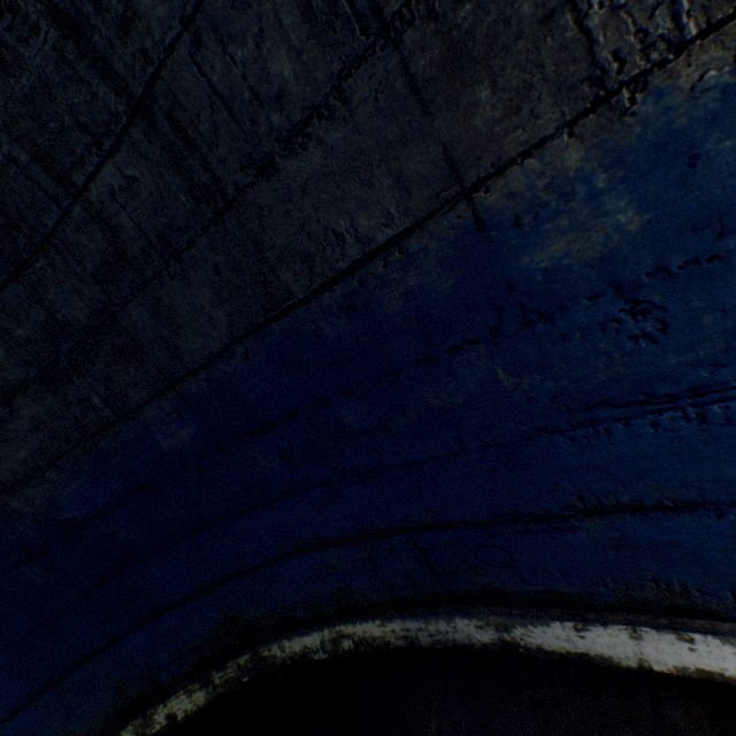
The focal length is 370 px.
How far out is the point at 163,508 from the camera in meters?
1.83

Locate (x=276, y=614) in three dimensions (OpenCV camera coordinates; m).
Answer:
(-0.49, 1.33, 1.99)

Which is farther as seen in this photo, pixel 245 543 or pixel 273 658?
pixel 273 658

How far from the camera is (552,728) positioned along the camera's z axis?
4.00ft

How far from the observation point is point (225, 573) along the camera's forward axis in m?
1.93

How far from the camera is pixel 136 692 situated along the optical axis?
6.96ft

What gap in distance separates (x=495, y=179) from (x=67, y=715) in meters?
3.27

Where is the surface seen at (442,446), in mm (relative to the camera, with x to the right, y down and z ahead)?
(242, 256, 1198)

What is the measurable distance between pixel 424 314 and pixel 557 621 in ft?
4.15

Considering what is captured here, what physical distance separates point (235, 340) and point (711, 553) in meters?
1.55

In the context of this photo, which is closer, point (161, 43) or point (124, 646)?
point (161, 43)

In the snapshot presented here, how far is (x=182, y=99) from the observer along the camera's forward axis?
0.96 metres

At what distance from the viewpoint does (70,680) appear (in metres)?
2.02

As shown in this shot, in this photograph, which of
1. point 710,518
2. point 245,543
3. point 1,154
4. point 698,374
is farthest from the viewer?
point 245,543

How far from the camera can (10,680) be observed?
194 cm

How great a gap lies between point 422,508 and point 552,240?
102 cm

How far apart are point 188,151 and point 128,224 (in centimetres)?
38

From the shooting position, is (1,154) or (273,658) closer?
(1,154)

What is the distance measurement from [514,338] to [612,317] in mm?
208

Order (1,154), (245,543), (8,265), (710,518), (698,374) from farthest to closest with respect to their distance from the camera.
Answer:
(245,543)
(8,265)
(1,154)
(710,518)
(698,374)

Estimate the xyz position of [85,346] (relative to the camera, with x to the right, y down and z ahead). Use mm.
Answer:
(-1171, -88, 1526)

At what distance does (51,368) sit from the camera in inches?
63.2

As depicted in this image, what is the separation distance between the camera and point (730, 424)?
81 cm
